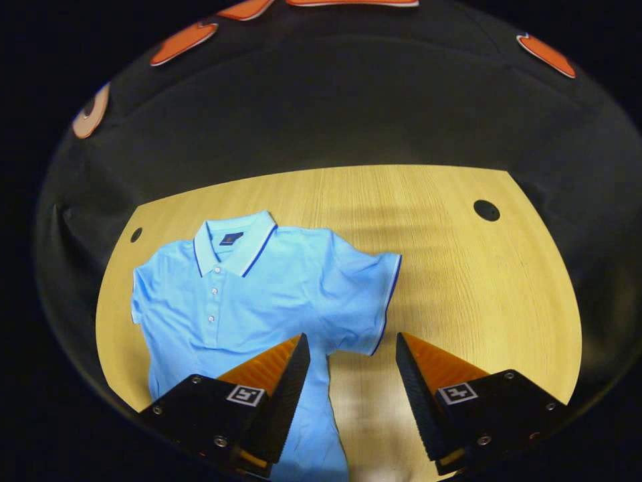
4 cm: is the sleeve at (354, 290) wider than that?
Yes.
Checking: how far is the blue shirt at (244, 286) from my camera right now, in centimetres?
25.8 cm.
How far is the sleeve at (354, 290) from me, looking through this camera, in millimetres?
251 mm.
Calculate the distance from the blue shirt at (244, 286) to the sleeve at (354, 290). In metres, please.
0.147 m.
